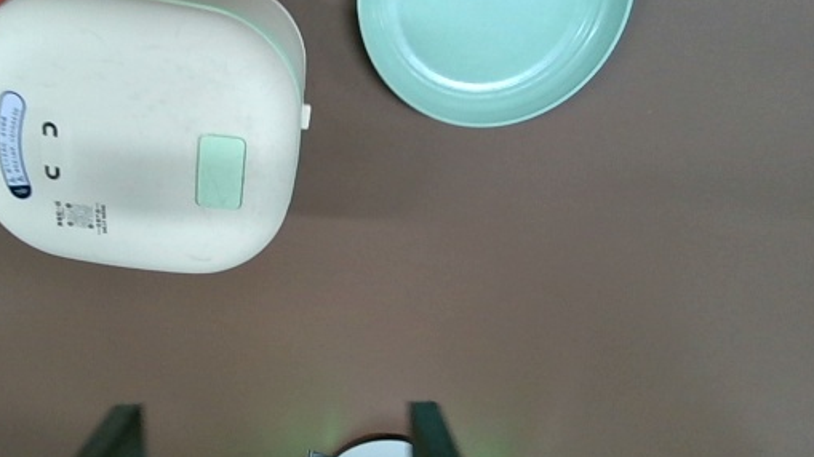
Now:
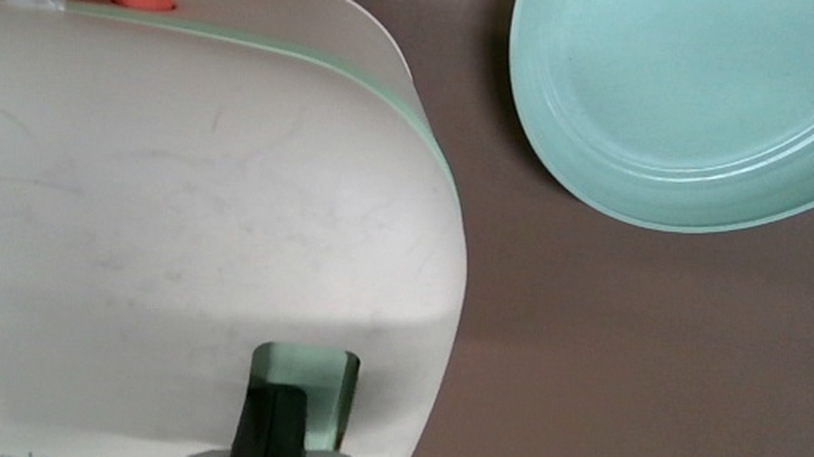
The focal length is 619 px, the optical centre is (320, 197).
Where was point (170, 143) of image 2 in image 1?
[158, 42]
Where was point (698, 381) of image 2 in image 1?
[523, 241]
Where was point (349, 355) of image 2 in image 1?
[241, 140]
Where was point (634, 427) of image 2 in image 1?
[487, 279]
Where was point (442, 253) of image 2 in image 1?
[278, 91]
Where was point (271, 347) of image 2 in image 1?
[206, 139]
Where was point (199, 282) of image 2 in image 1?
[172, 103]
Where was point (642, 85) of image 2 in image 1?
[447, 37]
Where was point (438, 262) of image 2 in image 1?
[276, 95]
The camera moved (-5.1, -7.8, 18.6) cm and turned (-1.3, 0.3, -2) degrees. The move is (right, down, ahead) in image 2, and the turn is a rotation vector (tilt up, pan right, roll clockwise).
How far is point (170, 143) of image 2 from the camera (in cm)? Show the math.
Match in image 1: (158, 42)
Lens distortion: small
Corrected for the turn = (158, 42) rotated by (1.3, -0.3, 2) degrees = (159, 21)
Disparity in y = 21 - 143 = -122 px
Pixels from centre = 21 - 197 = -176 px
Depth = (focal length * move down - pixels from centre * move ahead) / disparity = (619 * (-7.8) - (-176) * 18.6) / (-122) = (-4828.2 - (-3273.6)) / (-122) = -1554.6 / (-122) = 12.7 cm
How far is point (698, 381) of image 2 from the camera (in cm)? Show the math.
Match in image 1: (523, 241)
Lens distortion: small
Corrected for the turn = (523, 241) rotated by (1.3, -0.3, 2) degrees = (518, 234)
Disparity in x = 518 - 698 = -180 px
Pixels from centre = 518 - 320 = 198 px
Depth = (focal length * move right - pixels from centre * move ahead) / disparity = (619 * (-5.1) - 198 * 18.6) / (-180) = (-3156.9 - 3682.8) / (-180) = -6839.7 / (-180) = 38.0 cm
